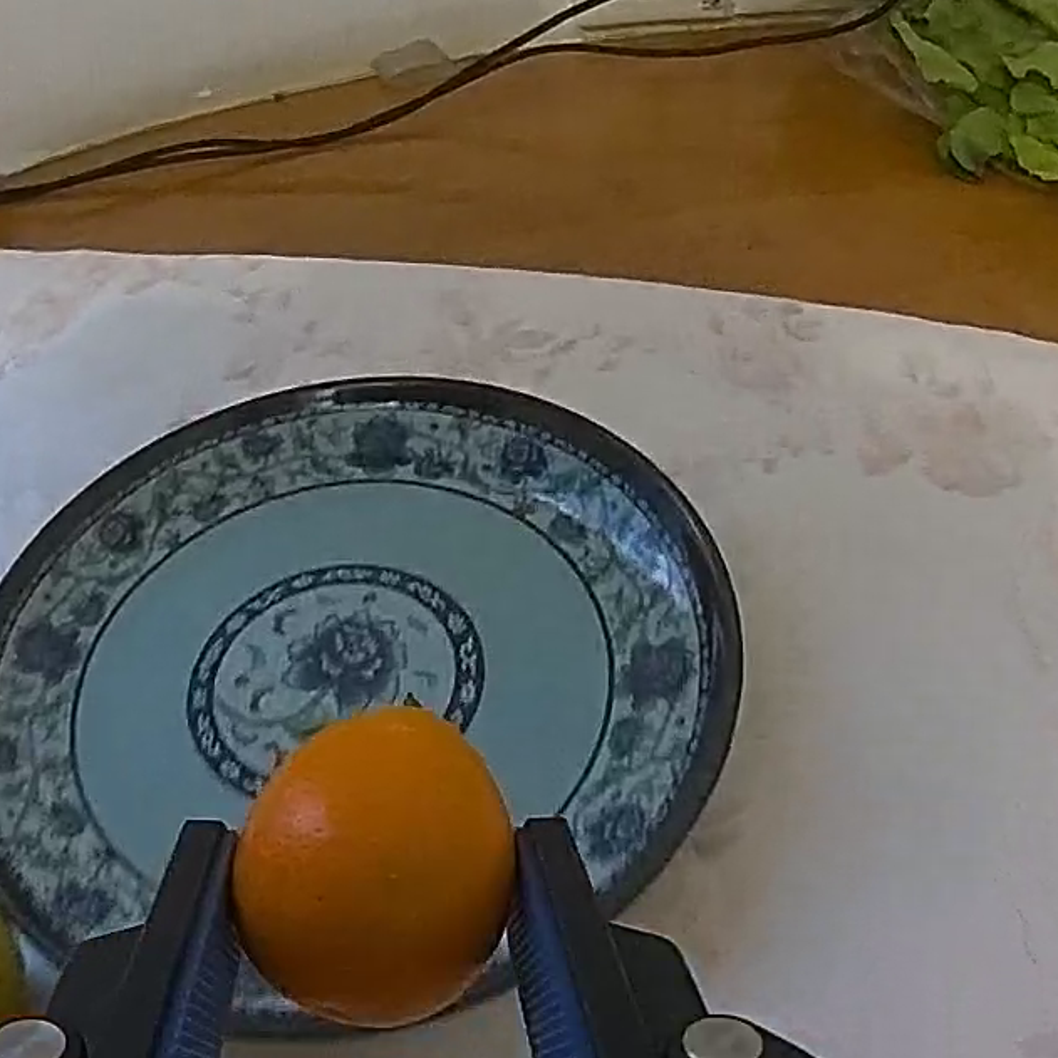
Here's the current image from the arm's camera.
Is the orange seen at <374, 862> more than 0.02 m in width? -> Yes
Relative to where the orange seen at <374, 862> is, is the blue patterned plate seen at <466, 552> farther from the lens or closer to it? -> Farther
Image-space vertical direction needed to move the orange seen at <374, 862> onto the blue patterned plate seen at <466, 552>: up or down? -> Up
